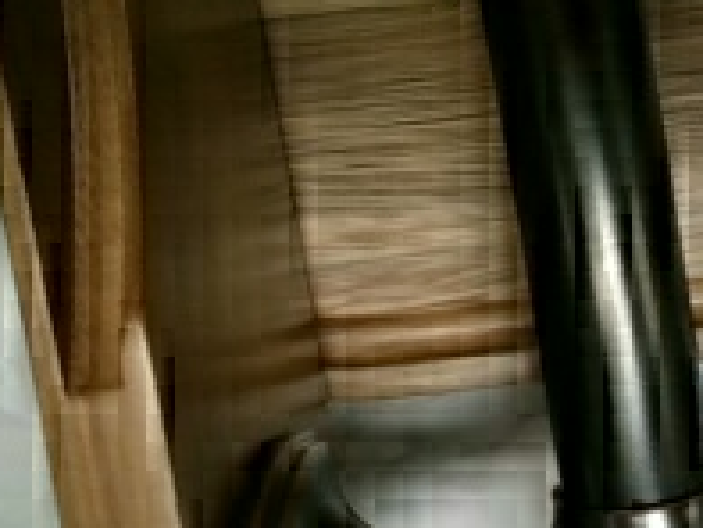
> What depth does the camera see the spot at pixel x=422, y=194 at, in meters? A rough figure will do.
0.21 meters.
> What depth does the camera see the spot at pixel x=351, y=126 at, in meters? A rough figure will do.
0.21 meters.
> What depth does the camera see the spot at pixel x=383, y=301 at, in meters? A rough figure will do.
0.21 meters.
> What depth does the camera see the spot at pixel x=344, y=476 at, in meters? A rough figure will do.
0.23 meters.
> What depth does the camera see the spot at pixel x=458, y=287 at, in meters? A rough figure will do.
0.21 meters.
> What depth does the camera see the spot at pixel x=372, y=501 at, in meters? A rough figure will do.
0.23 meters.
